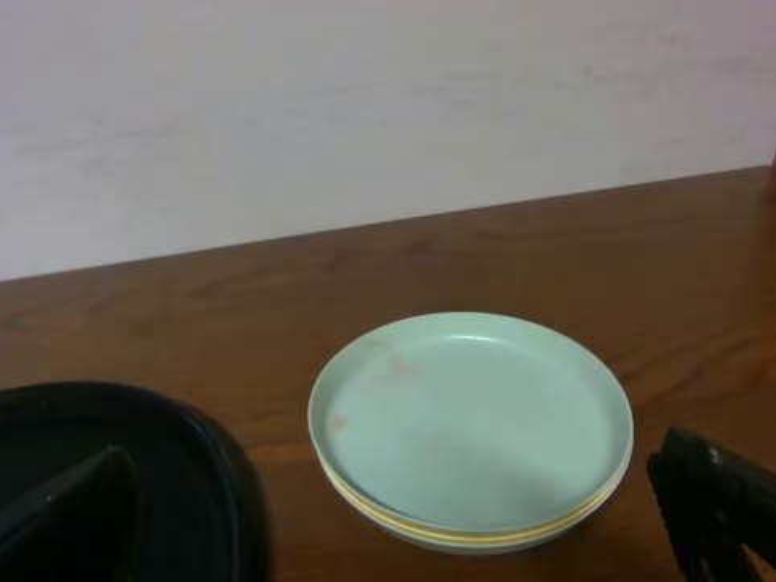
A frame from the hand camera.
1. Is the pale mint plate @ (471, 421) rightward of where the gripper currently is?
Yes.
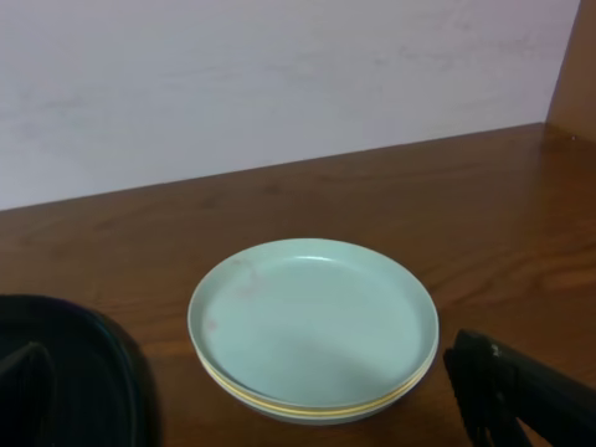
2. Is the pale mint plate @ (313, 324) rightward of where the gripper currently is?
Yes.
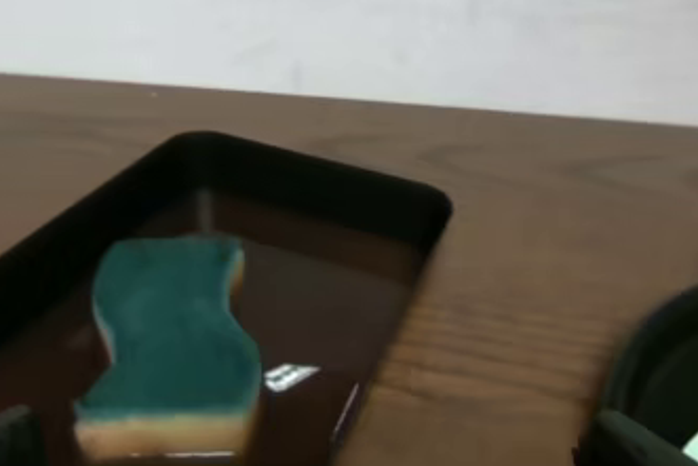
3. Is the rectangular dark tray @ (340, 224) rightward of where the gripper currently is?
Yes.
